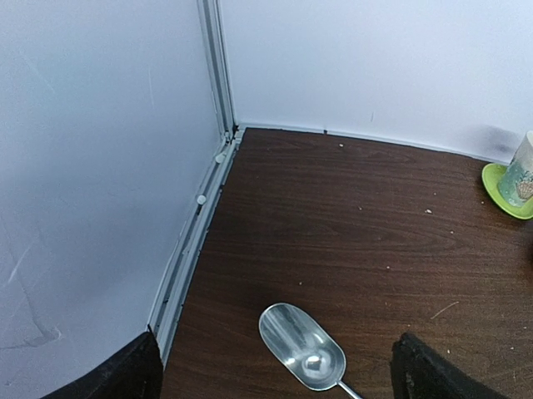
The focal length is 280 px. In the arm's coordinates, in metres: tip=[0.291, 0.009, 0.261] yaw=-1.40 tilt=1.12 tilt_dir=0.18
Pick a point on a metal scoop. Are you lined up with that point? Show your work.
Metal scoop: pixel (291, 334)
Spot straight below the gripper: (280, 386)
Offset right in the image ~ 0.013 m
Offset up in the image ~ 0.056 m
Image right, in the arm's axes = (cos(yaw), sin(yaw)) = (cos(-1.40), sin(-1.40)) = (0.170, -0.985)
Image up, in the arm's axes = (-sin(yaw), cos(yaw)) = (0.985, 0.170)
Move = offset right * image right + offset up * image up = 0.013 * (0.170, -0.985) + 0.056 * (0.985, 0.170) = (0.057, -0.003) m
New position = tip + move = (0.291, 0.009) + (0.057, -0.003) = (0.348, 0.006) m
Distance to move = sqrt(0.057**2 + (-0.003)**2) = 0.057 m
Lined up (within 0.02 m)? 0.057 >= 0.02, so no
